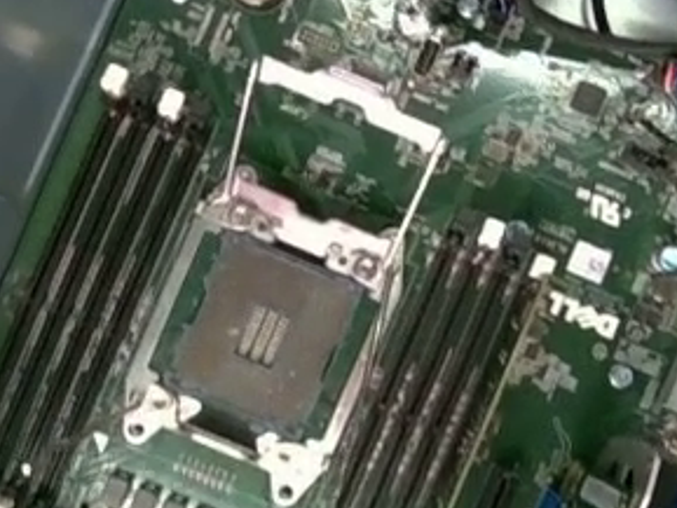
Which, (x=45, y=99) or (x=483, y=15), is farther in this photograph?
(x=483, y=15)

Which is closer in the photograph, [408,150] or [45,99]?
[45,99]

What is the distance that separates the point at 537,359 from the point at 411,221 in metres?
0.065

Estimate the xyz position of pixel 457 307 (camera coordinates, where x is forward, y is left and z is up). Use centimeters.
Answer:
(31.7, -4.1, -1.9)

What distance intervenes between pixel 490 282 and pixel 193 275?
10.2 cm

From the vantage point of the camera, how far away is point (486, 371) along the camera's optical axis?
31.7 centimetres

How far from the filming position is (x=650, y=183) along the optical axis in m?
0.326

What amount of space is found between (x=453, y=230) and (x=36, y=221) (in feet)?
0.470

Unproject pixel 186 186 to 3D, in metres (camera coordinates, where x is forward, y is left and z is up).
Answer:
(0.322, 0.052, 0.023)

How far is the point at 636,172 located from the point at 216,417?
170 millimetres

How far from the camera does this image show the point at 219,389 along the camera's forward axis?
0.316 metres

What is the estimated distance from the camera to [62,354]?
1.051ft

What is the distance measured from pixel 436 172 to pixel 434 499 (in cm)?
11.4

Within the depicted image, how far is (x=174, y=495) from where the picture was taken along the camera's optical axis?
315mm

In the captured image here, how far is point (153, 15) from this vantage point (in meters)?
0.331

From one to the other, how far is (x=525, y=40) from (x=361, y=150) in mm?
70

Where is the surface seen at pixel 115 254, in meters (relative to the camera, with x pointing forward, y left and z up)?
(0.321, 0.076, 0.000)

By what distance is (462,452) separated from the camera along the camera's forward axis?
0.316 metres

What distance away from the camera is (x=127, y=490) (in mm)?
313

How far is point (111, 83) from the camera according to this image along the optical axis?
0.310 metres
